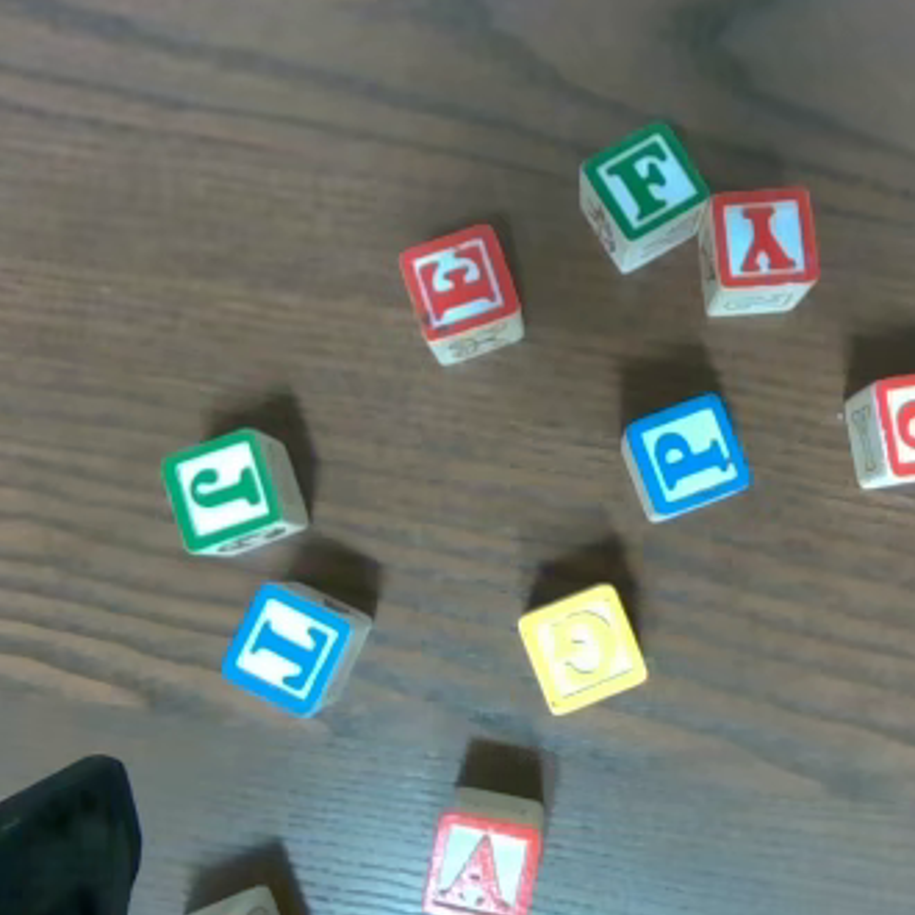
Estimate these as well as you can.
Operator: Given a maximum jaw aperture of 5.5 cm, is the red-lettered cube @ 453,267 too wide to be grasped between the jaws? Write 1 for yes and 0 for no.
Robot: 0
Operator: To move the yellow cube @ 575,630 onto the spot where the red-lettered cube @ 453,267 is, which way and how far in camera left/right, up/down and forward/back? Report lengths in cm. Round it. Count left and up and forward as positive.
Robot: [4, 11, 1]
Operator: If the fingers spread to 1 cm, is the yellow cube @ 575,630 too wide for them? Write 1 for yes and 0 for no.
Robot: 1
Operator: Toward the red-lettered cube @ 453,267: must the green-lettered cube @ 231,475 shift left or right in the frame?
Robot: right
